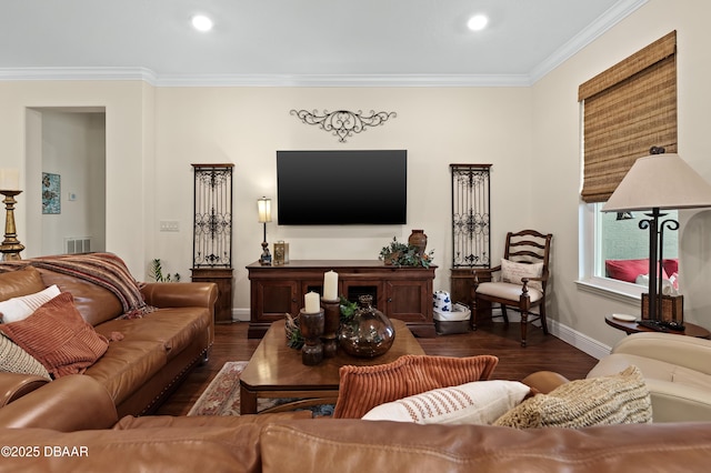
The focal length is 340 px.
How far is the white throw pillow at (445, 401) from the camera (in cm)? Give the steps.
Endpoints: (364, 415), (523, 400)
True size ≈ 34.1 cm
Size in pixels = √((523 − 364)² + (415 − 400)²) = 160 px
Depth = focal length × true size ÷ size in pixels = 340 × 34.1 ÷ 160 = 72.5 cm
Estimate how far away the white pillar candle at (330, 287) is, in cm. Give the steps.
Endpoints: (330, 270), (330, 301)
True size ≈ 15.6 cm
Size in pixels = 301 − 270 = 31 px
Depth = focal length × true size ÷ size in pixels = 340 × 15.6 ÷ 31 = 171.1 cm
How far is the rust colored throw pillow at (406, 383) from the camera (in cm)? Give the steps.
Endpoints: (338, 393), (496, 366)
True size ≈ 38.5 cm
Size in pixels = √((496 − 338)² + (393 − 366)²) = 160 px
Depth = focal length × true size ÷ size in pixels = 340 × 38.5 ÷ 160 = 81.8 cm
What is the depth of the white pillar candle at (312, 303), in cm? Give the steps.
Endpoints: (312, 291), (312, 313)
True size ≈ 10.9 cm
Size in pixels = 313 − 291 = 22 px
Depth = focal length × true size ÷ size in pixels = 340 × 10.9 ÷ 22 = 168.5 cm
